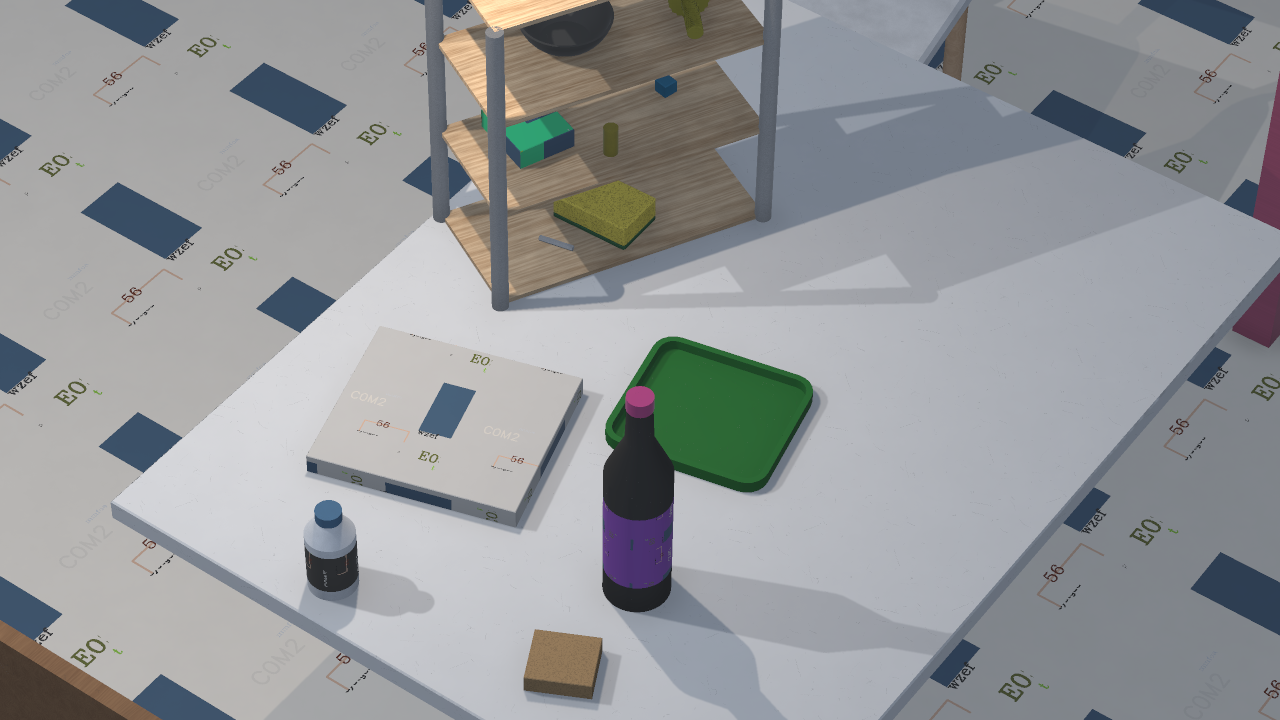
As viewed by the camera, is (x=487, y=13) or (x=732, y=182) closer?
(x=487, y=13)

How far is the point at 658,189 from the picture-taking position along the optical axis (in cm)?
440.6

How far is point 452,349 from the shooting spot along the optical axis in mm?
4183

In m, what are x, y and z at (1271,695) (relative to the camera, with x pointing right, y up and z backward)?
(0.834, -0.443, -4.776)

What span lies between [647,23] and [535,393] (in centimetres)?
45.2

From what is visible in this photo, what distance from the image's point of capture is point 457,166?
17.965ft

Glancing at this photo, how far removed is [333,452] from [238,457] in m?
0.11

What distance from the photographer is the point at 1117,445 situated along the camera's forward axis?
412.7 cm

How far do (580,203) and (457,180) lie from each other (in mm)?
1140

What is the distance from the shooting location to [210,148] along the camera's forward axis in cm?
549.7

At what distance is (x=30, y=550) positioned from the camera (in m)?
4.93

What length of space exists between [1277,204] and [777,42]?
44.95 inches

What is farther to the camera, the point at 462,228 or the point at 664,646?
the point at 462,228

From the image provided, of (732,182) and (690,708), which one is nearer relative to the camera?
(690,708)

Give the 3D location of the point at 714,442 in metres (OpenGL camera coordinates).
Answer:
(0.085, -0.094, -4.117)

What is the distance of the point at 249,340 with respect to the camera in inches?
205.20

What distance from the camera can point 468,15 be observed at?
5722mm

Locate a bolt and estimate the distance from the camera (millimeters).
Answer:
(690, 15), 4158 millimeters

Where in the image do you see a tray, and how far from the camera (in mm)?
(718, 412), 4150 mm
